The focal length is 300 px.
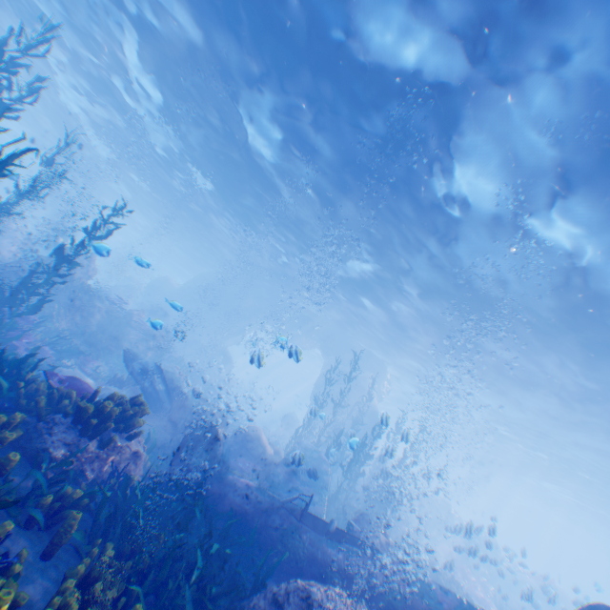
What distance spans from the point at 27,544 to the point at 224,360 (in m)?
29.5

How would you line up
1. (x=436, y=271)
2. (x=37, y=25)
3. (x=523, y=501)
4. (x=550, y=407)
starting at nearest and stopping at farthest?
1. (x=436, y=271)
2. (x=37, y=25)
3. (x=550, y=407)
4. (x=523, y=501)

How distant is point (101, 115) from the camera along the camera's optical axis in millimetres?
21047

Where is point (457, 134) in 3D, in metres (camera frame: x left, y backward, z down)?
(-4.66, -9.28, -5.18)

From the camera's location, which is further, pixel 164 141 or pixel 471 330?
pixel 164 141

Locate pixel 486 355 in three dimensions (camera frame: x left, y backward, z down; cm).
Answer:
(-1165, -1956, 327)

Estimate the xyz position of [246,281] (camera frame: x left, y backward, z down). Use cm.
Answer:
(657, -3419, -262)

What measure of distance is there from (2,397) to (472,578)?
92.8ft

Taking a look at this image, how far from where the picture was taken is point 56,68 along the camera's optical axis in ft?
62.3

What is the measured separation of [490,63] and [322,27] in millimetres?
4767

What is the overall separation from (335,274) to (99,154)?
2438cm

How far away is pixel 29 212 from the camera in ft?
155

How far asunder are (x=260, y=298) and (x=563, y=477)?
37281mm

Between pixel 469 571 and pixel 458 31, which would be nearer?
pixel 458 31

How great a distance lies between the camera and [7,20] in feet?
57.7

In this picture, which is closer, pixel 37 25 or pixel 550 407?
pixel 37 25

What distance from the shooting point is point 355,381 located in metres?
28.4

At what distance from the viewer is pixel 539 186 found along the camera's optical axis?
9227 millimetres

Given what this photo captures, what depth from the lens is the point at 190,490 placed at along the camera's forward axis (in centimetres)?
708

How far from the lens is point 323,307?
28766 millimetres

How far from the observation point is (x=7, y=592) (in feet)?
9.43

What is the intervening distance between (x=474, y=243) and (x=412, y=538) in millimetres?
16924

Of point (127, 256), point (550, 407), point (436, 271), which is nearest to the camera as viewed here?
point (436, 271)
